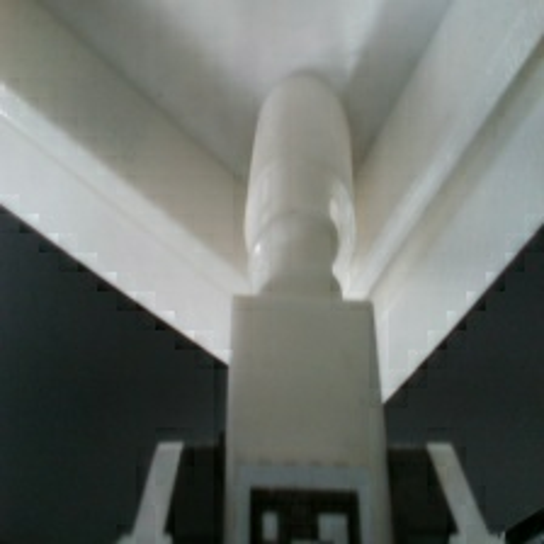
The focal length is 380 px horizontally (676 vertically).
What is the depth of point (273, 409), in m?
0.069
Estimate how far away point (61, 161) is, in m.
0.111
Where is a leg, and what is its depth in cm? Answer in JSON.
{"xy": [304, 231], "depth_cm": 8.4}
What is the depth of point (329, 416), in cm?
6.9
